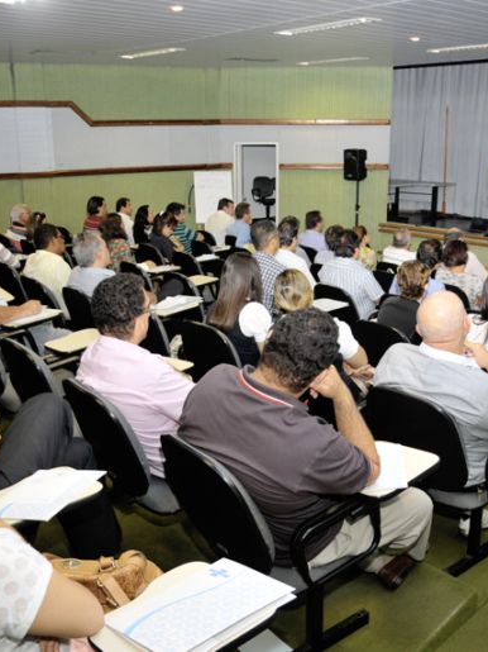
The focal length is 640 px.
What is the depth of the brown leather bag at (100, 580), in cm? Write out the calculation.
Edges: (57, 571), (159, 567)
Physical size ≈ 28.9 cm
Apparent size = √((159 - 57)² + (571 - 567)²) = 102 px
Depth = focal length × physical size / apparent size = 640 × 28.9 / 102 = 181.3 cm
